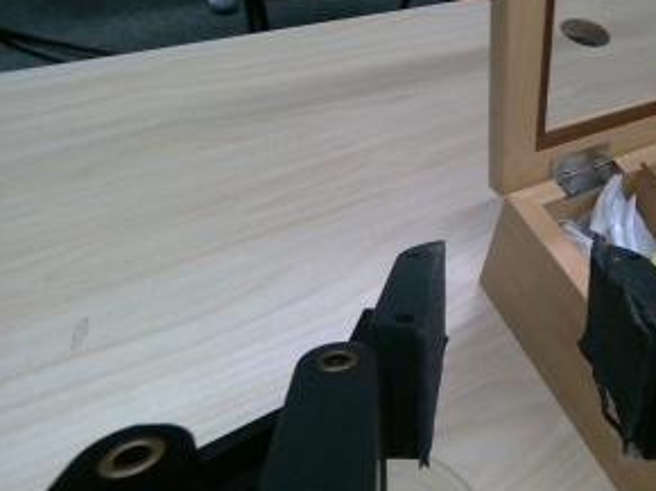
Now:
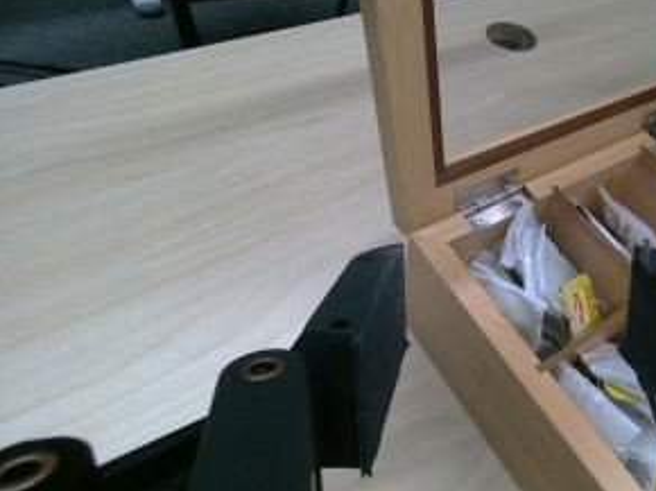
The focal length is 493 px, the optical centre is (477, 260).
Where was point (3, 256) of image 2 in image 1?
[123, 200]
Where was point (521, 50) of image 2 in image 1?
[594, 46]
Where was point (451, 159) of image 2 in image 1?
[551, 126]
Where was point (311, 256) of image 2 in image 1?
[395, 221]
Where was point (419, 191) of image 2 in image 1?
[520, 152]
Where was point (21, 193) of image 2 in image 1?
[138, 146]
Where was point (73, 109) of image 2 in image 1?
[183, 76]
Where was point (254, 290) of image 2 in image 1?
[343, 248]
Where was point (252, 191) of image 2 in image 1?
[341, 158]
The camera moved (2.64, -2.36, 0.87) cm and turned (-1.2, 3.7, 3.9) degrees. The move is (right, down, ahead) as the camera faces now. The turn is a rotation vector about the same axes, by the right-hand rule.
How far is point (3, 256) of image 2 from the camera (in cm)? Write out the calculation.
In image 1: (123, 200)
Lens distortion: small
Corrected for the turn = (123, 200) rotated by (1.2, -3.7, -3.9) degrees = (68, 213)
Shift in x = 68 - 3 = 65 px
Pixels from centre = 68 - 477 = -409 px
Depth = (focal length * move right - pixels from centre * move ahead) / shift = (493 * 2.64 - (-409) * 0.87) / 65 = (1301.52 - (-355.83)) / 65 = 1657.35 / 65 = 25.5 cm
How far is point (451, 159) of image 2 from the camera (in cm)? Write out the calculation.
In image 1: (551, 126)
Lens distortion: small
Corrected for the turn = (551, 126) rotated by (1.2, -3.7, -3.9) degrees = (509, 112)
Shift in x = 509 - 451 = 58 px
Pixels from centre = 509 - 477 = 32 px
Depth = (focal length * move right - pixels from centre * move ahead) / shift = (493 * 2.64 - 32 * 0.87) / 58 = (1301.52 - 27.84) / 58 = 1273.68 / 58 = 22.0 cm
